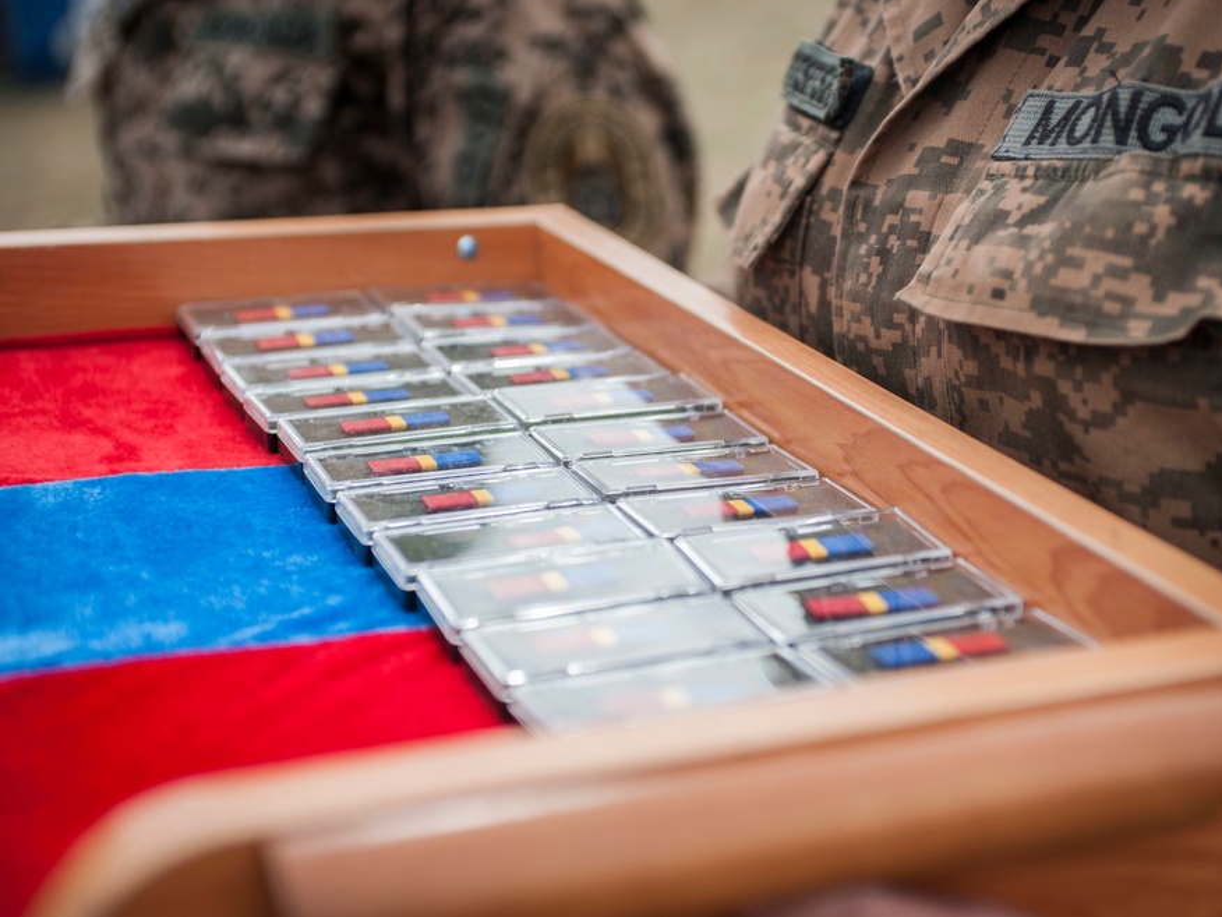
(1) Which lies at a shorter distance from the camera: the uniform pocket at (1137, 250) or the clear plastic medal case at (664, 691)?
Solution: Going with the clear plastic medal case.
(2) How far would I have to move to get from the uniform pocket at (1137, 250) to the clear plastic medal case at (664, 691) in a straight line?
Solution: I'd say 231mm.
